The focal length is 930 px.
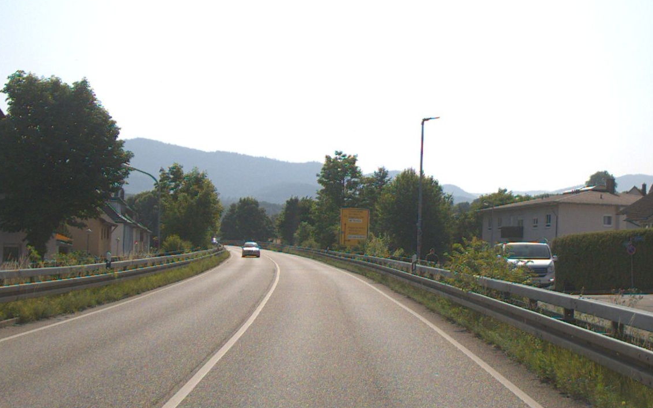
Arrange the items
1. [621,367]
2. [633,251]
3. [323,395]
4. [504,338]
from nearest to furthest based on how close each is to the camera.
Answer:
[621,367]
[323,395]
[504,338]
[633,251]

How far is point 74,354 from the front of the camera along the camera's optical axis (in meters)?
12.9

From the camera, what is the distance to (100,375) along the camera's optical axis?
10.8 m

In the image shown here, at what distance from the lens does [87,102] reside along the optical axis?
5788 centimetres

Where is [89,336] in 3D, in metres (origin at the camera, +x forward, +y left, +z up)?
(15.54, 3.93, -2.10)

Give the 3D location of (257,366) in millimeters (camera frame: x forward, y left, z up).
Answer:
(11536, 862, -1929)

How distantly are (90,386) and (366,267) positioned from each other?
118 ft

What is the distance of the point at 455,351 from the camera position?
43.0 feet

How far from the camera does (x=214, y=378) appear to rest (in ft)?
34.0

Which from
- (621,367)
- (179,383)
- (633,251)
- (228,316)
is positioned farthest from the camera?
(633,251)

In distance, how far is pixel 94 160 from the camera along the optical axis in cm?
5755

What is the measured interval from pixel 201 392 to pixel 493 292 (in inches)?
339

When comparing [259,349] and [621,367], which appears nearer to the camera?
[621,367]

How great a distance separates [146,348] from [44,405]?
484 centimetres

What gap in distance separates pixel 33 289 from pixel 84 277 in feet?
12.7

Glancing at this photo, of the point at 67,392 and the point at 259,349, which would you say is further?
the point at 259,349

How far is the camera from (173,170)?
77895 mm

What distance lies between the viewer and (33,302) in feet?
63.5

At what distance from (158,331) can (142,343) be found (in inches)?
80.0

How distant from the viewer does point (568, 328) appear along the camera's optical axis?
10.4 meters

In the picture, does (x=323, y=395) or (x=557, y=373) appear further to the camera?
(x=557, y=373)

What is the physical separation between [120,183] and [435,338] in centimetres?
4756

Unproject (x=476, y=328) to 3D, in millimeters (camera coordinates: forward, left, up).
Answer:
(15587, -2544, -2007)
